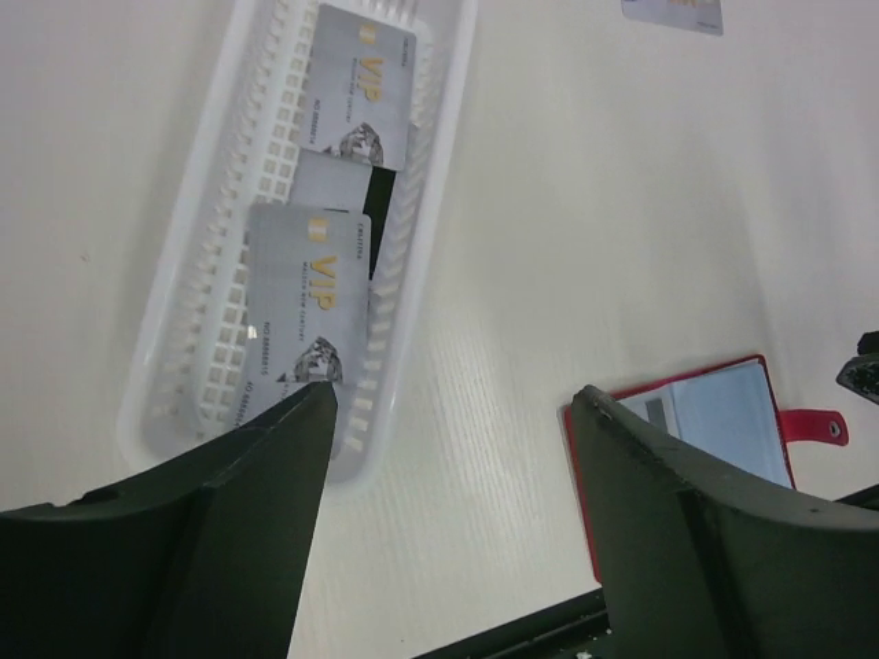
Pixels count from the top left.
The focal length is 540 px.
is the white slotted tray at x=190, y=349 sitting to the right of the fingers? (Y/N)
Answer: N
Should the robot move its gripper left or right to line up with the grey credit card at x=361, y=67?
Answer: Left
